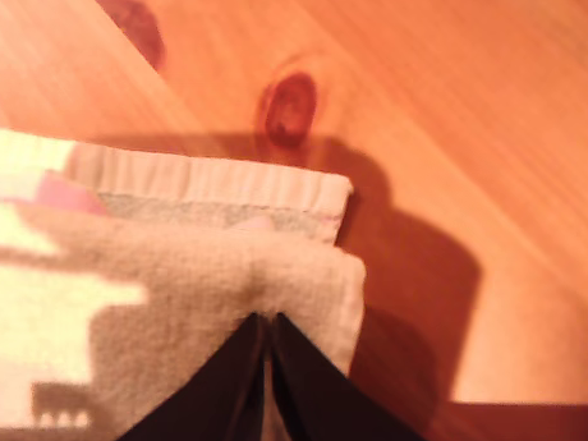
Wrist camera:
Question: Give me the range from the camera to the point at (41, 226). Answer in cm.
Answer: Somewhere near 14.5 centimeters.

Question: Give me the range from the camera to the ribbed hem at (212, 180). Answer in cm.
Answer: Somewhere near 15.6 centimeters.

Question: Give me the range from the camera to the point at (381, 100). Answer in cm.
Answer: Somewhere near 16.8 centimeters.

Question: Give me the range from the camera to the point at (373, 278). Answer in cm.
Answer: Somewhere near 15.9 centimeters.

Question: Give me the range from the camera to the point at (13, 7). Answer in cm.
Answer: Somewhere near 17.6 centimeters.

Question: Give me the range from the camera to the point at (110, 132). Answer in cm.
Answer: Somewhere near 16.8 centimeters.

